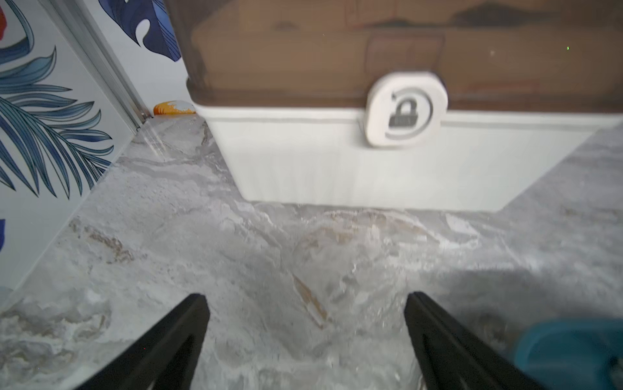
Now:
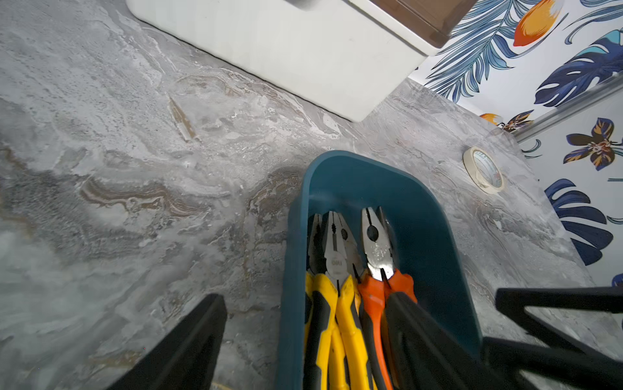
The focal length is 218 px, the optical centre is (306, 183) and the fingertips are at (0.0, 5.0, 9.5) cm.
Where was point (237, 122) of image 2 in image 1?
[360, 276]
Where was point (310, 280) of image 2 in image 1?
out of view
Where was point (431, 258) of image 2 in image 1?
out of view
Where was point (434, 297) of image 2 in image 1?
out of view
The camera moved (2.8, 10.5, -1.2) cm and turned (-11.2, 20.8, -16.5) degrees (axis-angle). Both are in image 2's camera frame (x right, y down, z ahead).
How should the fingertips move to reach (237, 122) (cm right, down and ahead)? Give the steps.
Match in image 1: (360, 276)
Lens distortion: small, but non-square pixels can throw off triangulation
Depth by eye ≈ 24.1 cm
Right of the camera ≈ -7.6 cm
Down from the camera ≈ -6.2 cm
Offset = (right, down, depth) - fingertips = (-7.6, -6.2, 24.1) - (0.0, 5.0, 9.5) = (-7.6, -11.2, 14.6) cm
Between the fingers? no
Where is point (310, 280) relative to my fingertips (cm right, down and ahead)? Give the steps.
Match in image 1: out of view, so can't triangulate
Depth by eye ≈ 18.0 cm
Right of the camera ≈ 0.3 cm
Down from the camera ≈ 7.5 cm
Offset = (right, down, depth) - fingertips = (0.3, 7.5, 18.0) - (0.0, 5.0, 9.5) = (0.3, 2.5, 8.5) cm
Between the fingers? no
